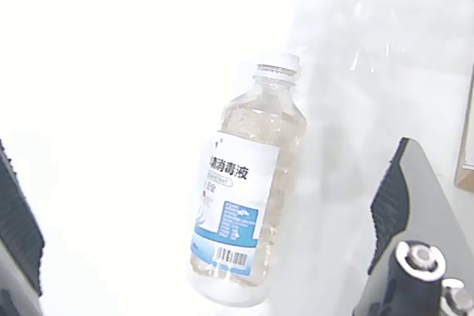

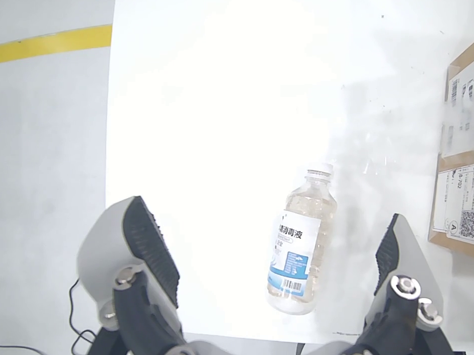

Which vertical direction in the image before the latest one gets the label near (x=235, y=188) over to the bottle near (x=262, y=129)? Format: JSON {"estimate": "up"}
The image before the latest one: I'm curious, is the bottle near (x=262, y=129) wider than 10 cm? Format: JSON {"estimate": false}
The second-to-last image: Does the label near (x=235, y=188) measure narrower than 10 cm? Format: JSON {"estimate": true}
